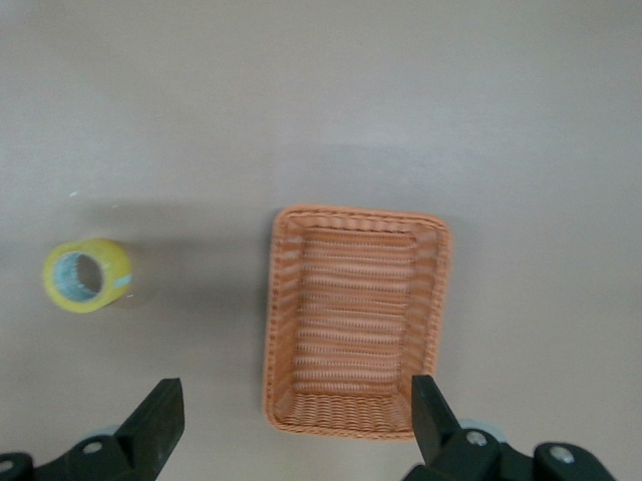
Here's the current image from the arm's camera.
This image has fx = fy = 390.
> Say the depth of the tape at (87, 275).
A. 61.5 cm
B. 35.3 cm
A
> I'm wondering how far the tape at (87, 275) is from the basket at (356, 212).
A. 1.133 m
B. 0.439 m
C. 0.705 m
B
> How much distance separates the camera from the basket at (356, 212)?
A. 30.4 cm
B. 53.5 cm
B
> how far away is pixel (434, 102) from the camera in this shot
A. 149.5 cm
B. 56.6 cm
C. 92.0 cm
B
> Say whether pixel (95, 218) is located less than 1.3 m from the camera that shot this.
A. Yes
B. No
A
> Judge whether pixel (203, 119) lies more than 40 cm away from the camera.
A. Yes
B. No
A
